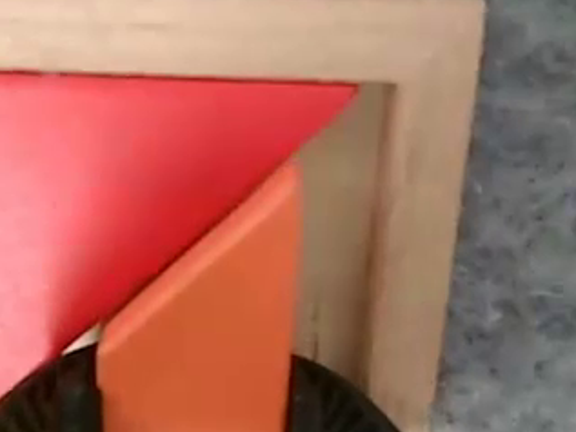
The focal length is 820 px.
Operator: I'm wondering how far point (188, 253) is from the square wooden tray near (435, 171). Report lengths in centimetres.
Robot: 3
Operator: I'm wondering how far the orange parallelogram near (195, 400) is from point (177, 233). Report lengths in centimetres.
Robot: 2
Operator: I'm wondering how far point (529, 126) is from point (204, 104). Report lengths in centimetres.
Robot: 5
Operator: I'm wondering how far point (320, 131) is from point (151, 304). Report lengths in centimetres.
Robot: 3
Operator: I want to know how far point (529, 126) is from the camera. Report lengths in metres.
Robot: 0.12
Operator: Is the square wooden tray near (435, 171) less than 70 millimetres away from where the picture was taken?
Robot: No
